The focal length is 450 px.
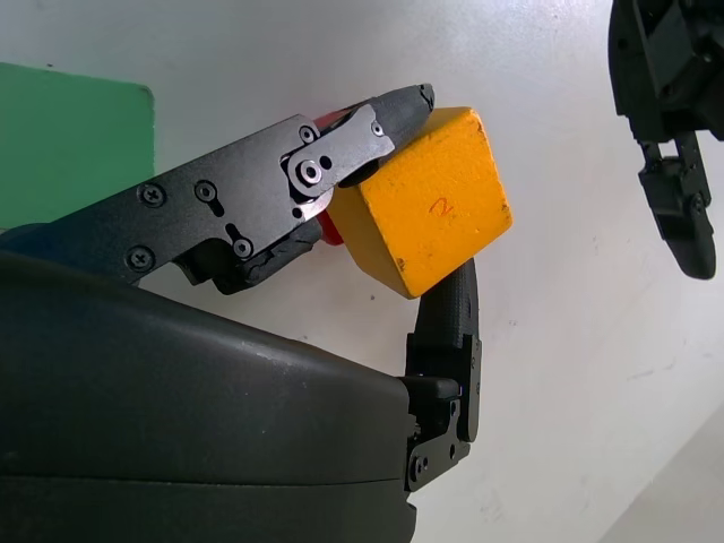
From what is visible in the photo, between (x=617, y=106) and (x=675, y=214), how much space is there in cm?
7.4

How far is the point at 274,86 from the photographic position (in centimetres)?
21.0

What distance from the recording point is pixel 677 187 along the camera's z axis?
25.0cm

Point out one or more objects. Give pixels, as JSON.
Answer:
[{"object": "yellow block", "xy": [424, 203]}]

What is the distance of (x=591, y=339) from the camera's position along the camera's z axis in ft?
1.35

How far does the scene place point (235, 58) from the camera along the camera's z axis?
19.9 cm

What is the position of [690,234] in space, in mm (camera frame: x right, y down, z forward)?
(190, -22, 262)

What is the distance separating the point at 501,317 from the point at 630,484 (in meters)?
0.38

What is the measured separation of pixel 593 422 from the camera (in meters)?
0.46

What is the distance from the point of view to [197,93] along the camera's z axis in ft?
0.64

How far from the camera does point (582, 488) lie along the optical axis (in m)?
0.48

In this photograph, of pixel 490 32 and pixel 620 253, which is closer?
pixel 490 32

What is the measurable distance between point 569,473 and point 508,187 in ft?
1.07

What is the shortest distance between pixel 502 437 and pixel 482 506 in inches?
2.73

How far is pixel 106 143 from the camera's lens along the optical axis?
139mm

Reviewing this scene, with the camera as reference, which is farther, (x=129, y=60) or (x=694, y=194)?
(x=694, y=194)

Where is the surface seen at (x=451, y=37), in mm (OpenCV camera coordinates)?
(46, -135, 254)
